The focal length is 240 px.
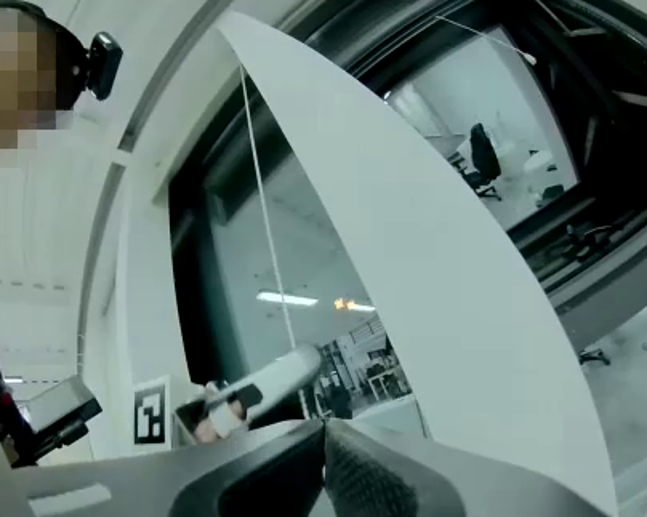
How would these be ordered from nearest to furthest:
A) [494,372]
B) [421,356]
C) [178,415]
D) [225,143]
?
[494,372]
[421,356]
[178,415]
[225,143]

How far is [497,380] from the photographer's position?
9.9 cm

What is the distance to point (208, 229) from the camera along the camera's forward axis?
121.2cm

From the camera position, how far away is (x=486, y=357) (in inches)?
3.97

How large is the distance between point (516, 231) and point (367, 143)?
1.034 metres

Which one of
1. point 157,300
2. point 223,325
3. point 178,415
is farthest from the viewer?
point 223,325

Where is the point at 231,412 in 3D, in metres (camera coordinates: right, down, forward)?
(-0.075, 0.119, 0.160)

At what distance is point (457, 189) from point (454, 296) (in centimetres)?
6.3

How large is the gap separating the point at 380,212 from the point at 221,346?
3.351 feet

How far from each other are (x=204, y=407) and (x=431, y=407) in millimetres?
177

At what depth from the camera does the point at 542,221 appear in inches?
31.37

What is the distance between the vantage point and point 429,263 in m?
0.131

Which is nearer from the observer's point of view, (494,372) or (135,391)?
(494,372)

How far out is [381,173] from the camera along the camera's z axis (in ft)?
0.534

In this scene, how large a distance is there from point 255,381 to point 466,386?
149 millimetres

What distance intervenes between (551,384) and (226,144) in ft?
4.745

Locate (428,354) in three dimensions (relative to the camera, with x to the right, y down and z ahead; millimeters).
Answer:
(59, 52, 119)

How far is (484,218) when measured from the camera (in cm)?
11.8

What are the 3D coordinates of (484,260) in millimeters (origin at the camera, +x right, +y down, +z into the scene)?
(84, -2, 113)

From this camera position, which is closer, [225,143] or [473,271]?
[473,271]

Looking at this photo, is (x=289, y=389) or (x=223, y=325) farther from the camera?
(x=223, y=325)

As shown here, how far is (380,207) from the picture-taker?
0.519 feet

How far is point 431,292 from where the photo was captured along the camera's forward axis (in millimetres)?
127
